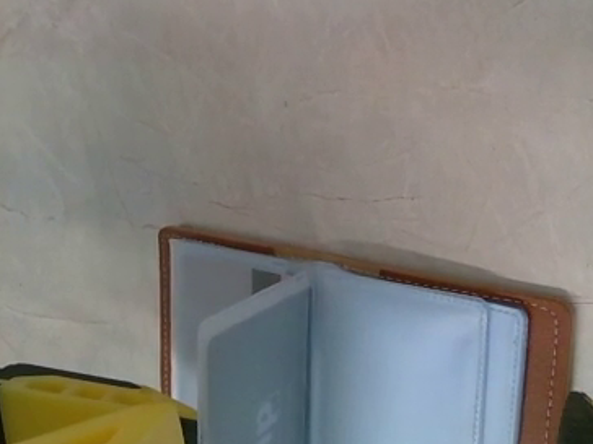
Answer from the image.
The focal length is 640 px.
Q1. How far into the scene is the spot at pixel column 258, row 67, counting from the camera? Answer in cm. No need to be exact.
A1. approx. 22 cm

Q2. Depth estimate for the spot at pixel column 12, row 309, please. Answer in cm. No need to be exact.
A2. approx. 35 cm

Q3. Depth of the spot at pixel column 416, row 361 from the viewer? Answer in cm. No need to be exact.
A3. approx. 19 cm

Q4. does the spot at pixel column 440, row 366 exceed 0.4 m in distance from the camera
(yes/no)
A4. no

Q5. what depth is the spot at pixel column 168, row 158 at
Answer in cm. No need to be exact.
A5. approx. 26 cm

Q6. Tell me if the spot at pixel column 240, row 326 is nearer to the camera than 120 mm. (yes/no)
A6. no

